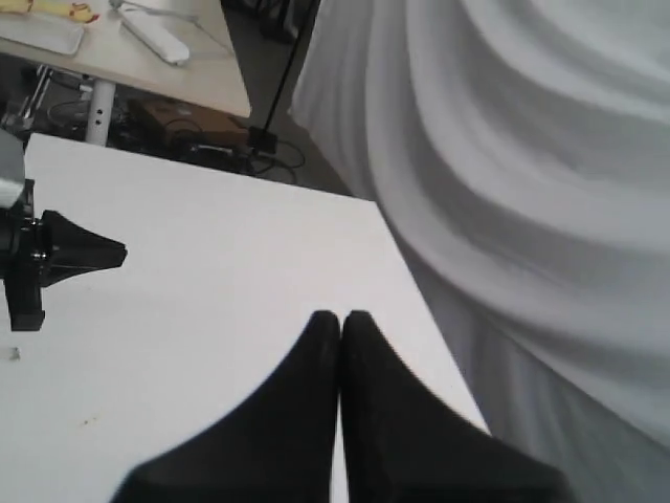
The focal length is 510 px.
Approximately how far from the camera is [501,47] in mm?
1429

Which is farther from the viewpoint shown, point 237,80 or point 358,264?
point 237,80

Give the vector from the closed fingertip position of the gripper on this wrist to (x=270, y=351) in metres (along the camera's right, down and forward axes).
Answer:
(-0.092, 0.139, 0.613)

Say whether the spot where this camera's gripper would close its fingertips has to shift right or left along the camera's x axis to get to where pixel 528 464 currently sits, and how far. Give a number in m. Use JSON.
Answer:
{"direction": "right", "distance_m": 0.020}

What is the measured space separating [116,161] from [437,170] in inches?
39.12

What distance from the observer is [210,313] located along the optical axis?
0.744m

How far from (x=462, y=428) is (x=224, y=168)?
7.620 ft

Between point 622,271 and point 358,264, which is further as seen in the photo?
point 622,271

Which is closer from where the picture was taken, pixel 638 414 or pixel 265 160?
pixel 638 414

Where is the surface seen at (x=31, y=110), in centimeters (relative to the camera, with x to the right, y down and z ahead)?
(-119.2, -47.1, 205.5)

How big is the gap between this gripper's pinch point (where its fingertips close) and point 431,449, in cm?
5.9

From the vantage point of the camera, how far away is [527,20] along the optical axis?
4.545 feet

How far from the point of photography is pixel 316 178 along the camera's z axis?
8.607 feet

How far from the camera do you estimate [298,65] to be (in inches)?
101.08

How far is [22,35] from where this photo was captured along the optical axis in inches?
45.30

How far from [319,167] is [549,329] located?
1.581m

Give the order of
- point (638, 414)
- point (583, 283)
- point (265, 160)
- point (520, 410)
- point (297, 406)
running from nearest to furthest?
1. point (297, 406)
2. point (638, 414)
3. point (583, 283)
4. point (520, 410)
5. point (265, 160)

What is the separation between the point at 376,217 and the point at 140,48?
766 mm

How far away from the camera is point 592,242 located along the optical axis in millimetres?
1206

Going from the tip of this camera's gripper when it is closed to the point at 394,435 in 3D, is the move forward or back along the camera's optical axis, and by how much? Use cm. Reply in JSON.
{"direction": "back", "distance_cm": 5.4}

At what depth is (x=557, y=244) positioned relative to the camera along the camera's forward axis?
4.231 ft

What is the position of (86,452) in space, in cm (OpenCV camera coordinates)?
(-25.4, 22.7, 53.4)

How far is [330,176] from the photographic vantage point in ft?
8.023

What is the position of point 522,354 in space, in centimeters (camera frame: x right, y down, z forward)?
(50.1, 33.1, 137.8)

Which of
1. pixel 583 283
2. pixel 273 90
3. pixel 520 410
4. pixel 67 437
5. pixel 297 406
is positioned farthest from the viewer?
pixel 273 90

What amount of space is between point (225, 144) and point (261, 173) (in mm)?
213

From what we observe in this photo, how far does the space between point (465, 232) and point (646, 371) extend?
1.955 feet
